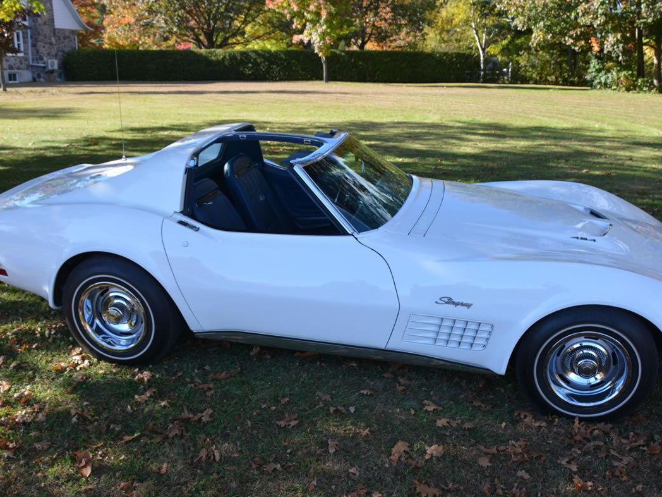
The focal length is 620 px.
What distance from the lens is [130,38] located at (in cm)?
4462

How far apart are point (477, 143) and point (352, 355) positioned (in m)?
9.34

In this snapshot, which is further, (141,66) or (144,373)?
(141,66)

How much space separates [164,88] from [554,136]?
21.4 meters

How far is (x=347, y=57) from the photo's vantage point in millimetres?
39586

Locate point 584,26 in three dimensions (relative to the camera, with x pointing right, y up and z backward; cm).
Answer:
(1207, 1054, -2909)

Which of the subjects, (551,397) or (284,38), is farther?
(284,38)

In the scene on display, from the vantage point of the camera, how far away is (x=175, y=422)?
3432mm

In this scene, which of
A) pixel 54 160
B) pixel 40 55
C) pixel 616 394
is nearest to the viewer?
pixel 616 394

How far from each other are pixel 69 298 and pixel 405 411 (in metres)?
2.14

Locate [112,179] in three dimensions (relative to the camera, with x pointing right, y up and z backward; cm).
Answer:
(-141, 44, -408)

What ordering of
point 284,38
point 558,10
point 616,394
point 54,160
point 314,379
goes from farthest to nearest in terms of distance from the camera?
point 284,38, point 558,10, point 54,160, point 314,379, point 616,394

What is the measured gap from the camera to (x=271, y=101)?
861 inches

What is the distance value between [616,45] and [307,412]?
28539 mm

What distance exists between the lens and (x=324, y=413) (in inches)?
139

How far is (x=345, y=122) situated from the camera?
613 inches

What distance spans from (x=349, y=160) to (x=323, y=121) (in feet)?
39.1

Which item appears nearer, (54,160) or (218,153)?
(218,153)

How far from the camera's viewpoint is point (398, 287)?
3288 mm

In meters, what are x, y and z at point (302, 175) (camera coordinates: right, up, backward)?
(-0.17, 0.43, -3.66)

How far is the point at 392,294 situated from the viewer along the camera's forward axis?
3.30m

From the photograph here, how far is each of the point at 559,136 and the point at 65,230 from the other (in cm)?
1158

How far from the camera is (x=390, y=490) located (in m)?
2.94
